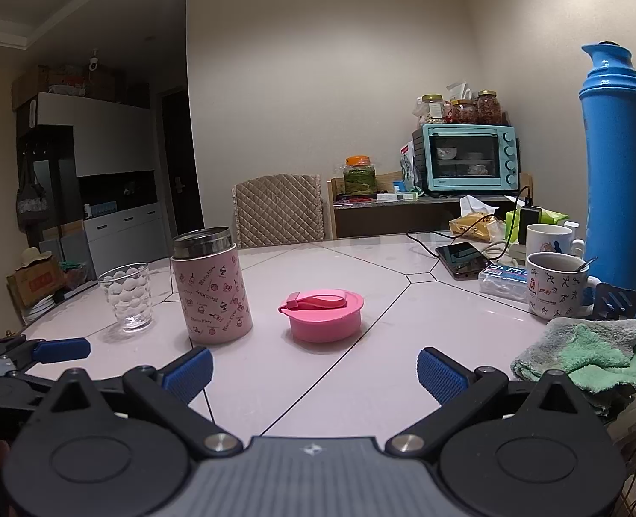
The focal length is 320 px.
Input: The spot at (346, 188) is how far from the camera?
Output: 144 cm
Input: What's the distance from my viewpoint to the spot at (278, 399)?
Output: 25 cm
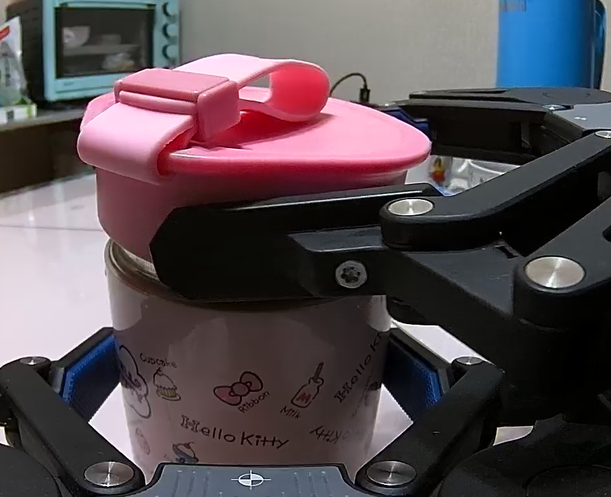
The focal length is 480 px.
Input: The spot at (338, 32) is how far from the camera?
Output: 104 cm
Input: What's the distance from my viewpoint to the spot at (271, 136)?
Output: 10 cm
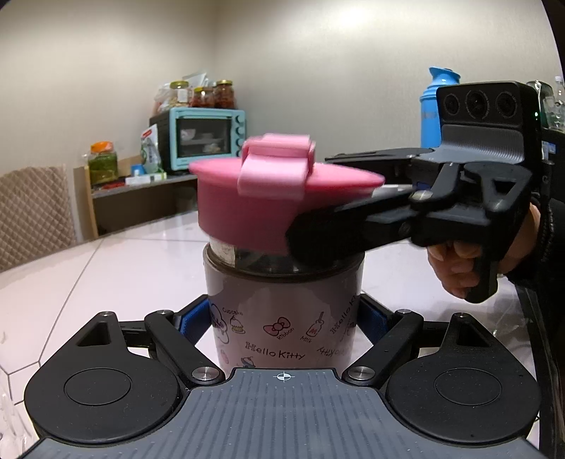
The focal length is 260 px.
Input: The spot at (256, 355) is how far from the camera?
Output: 10 cm
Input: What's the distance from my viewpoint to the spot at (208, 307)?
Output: 12 cm
